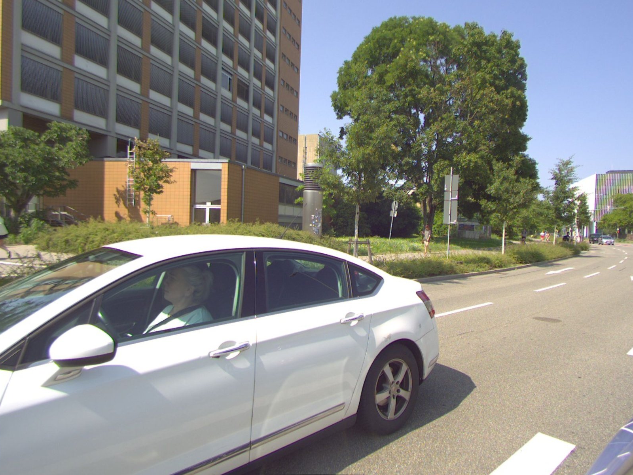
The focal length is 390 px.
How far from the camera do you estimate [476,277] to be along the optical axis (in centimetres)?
1398

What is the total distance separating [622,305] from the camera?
8.54m

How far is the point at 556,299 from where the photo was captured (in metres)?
9.13

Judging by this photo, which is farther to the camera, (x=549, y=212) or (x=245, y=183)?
(x=549, y=212)

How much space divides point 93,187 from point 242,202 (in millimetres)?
9999

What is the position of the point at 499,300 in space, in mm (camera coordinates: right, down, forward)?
(4185, 1388, 8976)

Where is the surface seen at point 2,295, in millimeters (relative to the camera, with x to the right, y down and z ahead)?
(-2137, 382, 2691)

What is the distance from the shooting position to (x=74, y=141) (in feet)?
68.2

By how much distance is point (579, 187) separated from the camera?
2705 centimetres

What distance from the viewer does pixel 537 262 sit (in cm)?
2066

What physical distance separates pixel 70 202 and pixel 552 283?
27.7 metres

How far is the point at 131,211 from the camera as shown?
985 inches

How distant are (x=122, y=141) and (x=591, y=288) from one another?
32103mm

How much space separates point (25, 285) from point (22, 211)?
28.8m

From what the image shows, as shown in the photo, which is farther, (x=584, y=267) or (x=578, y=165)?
(x=578, y=165)

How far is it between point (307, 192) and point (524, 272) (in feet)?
32.4

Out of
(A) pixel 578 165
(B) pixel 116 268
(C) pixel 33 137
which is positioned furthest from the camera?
(A) pixel 578 165

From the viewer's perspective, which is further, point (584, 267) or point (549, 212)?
point (549, 212)

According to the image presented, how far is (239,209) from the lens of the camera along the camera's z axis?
969 inches

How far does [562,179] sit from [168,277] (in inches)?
1244

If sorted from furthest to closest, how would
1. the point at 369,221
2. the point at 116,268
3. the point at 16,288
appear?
the point at 369,221 > the point at 16,288 > the point at 116,268

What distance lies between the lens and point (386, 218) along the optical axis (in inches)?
1664

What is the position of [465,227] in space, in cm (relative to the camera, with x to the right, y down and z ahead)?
(1687, -115, 4441)
